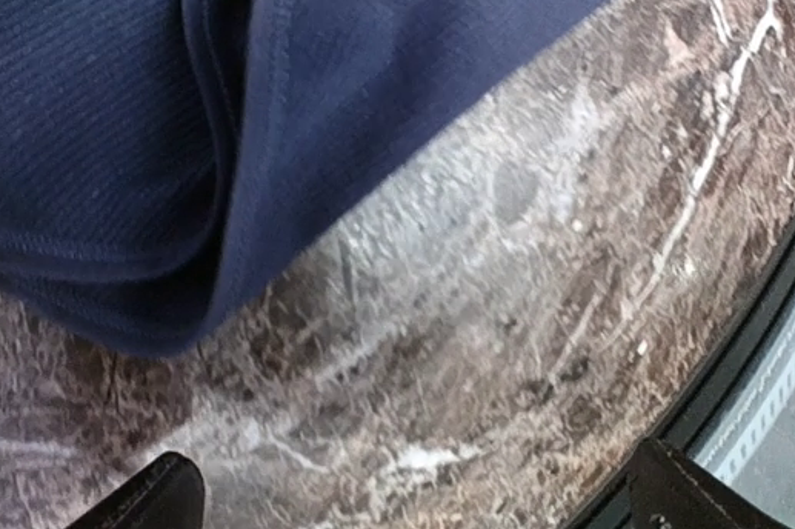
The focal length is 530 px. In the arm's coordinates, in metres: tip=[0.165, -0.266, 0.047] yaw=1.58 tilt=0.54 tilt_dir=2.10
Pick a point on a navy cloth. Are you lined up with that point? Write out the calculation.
Navy cloth: at (194, 37)
Where the gripper would land: (347, 402)
Error right in the picture ≈ -0.030 m
Error up in the picture ≈ 0.086 m
Picture right, in the arm's axes = (cos(yaw), sin(yaw)) = (cos(1.58), sin(1.58)) = (-0.009, 1.000)
Picture up, in the arm's axes = (-sin(yaw), cos(yaw)) = (-1.000, -0.009)
Move = error right × picture right + error up × picture up = -0.030 × (-0.009, 1.000) + 0.086 × (-1.000, -0.009) = (-0.086, -0.031) m
Goal = tip + move = (0.165, -0.266) + (-0.086, -0.031) = (0.079, -0.297) m
Distance to move = √((-0.086)² + (-0.031)²) = 0.091 m
Lined up (within 0.02 m)? 0.091 ≥ 0.02, so no
